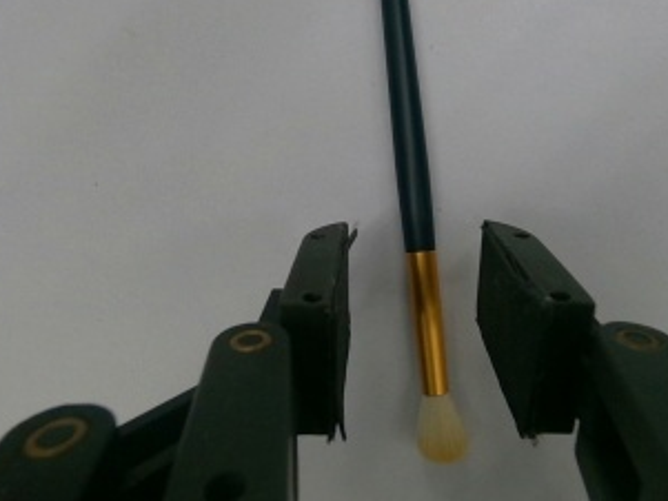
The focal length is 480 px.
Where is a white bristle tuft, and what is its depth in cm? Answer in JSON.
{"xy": [442, 437], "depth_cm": 12.0}
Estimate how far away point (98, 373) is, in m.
0.133
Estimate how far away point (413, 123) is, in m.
0.119
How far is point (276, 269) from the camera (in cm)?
12.7
